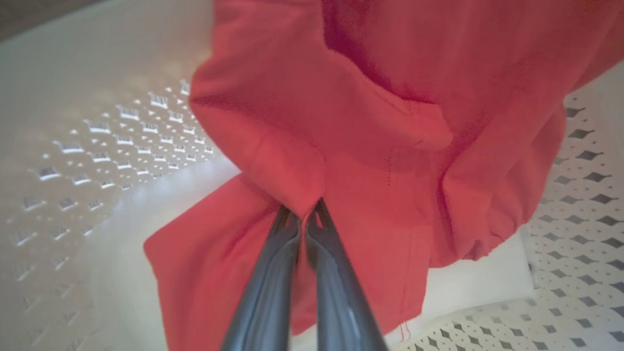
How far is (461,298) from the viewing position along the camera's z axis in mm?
170

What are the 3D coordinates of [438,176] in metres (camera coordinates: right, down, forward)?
(0.071, 0.005, 0.131)

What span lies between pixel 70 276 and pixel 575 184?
0.857 ft

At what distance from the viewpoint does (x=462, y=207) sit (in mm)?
126

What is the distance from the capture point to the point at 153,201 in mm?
125

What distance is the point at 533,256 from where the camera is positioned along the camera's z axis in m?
0.153

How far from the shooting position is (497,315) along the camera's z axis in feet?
0.554

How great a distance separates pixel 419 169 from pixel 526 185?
0.063m

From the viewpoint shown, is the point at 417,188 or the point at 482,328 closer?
the point at 417,188

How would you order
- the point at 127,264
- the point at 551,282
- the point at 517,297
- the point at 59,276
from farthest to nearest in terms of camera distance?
the point at 517,297
the point at 551,282
the point at 127,264
the point at 59,276

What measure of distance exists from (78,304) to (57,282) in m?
0.016

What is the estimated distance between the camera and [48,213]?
8.8 centimetres

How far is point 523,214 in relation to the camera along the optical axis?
0.450 ft

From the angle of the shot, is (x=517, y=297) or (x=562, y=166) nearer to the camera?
(x=562, y=166)

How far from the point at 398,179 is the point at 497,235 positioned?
77mm

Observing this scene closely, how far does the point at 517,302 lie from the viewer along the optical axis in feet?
0.537

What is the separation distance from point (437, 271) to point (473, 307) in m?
0.052

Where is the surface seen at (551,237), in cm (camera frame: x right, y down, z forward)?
(15.1, 4.3, 14.1)

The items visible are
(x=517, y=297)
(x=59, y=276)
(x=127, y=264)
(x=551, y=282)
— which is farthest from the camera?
(x=517, y=297)

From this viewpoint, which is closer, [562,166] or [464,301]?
[562,166]

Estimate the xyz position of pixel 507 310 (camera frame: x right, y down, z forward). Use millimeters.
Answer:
(145, 104, 166)

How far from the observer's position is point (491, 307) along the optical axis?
172 mm

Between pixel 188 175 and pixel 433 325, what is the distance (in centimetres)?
20.4
